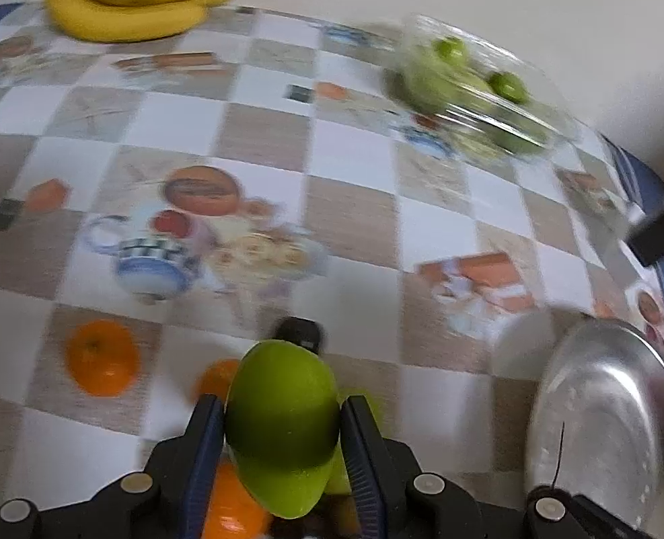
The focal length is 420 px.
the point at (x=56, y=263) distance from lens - 0.20 m.
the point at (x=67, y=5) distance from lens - 0.27 m.
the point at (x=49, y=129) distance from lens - 0.24 m.
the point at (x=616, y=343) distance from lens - 0.27 m.
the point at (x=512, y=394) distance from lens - 0.24 m.
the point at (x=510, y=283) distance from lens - 0.29 m.
